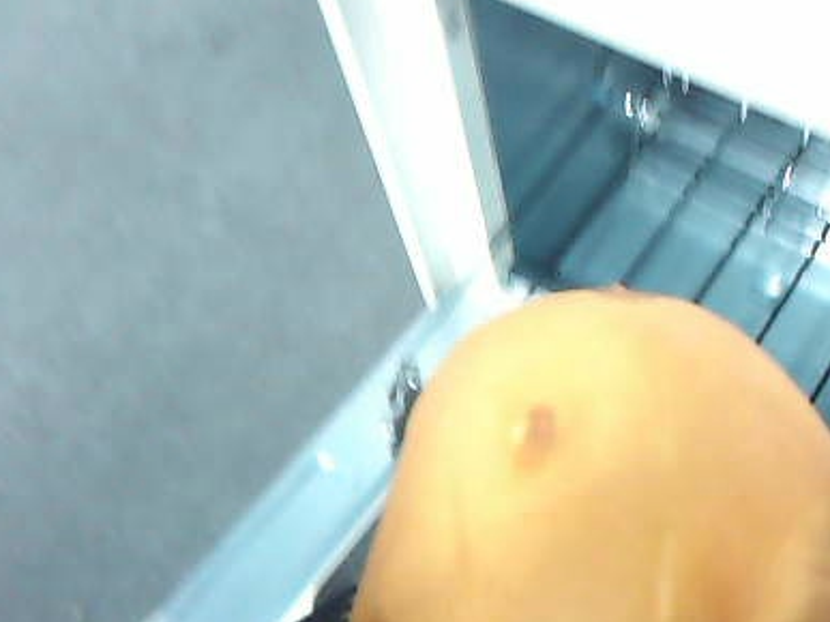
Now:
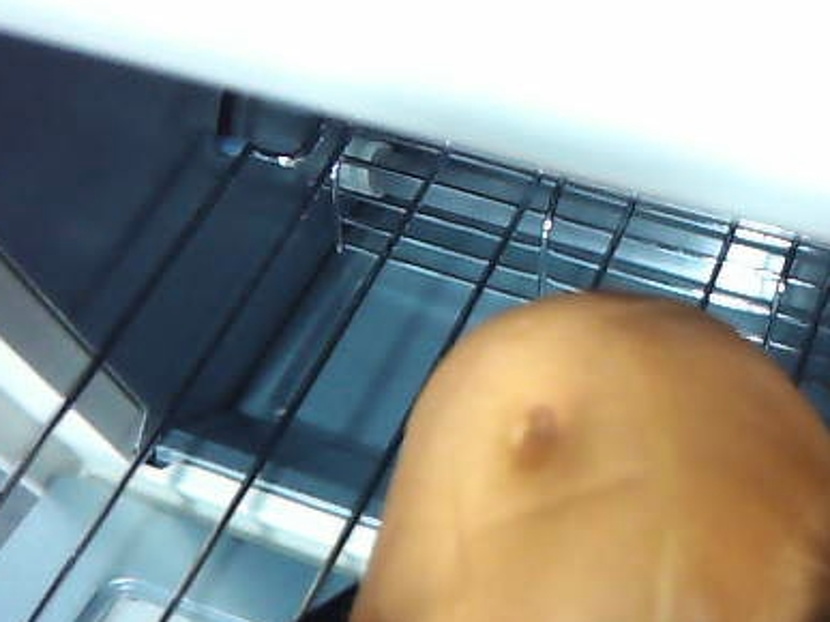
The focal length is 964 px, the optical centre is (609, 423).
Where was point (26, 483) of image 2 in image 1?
[428, 287]
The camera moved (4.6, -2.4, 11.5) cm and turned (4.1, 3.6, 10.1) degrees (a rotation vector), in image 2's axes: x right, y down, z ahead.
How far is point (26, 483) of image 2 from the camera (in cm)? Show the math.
Match in image 1: (428, 287)
Lens distortion: small
With the camera's turn undone = (428, 287) rotated by (-4.1, -3.6, -10.1) degrees = (351, 394)
Disparity in x = 351 - 26 = 325 px
Pixels from centre = 351 - 609 = -258 px
Depth = (focal length * move right - pixels from centre * move ahead) / disparity = (964 * 4.6 - (-258) * 11.5) / 325 = (4434.4 - (-2967)) / 325 = 7401.4 / 325 = 22.8 cm
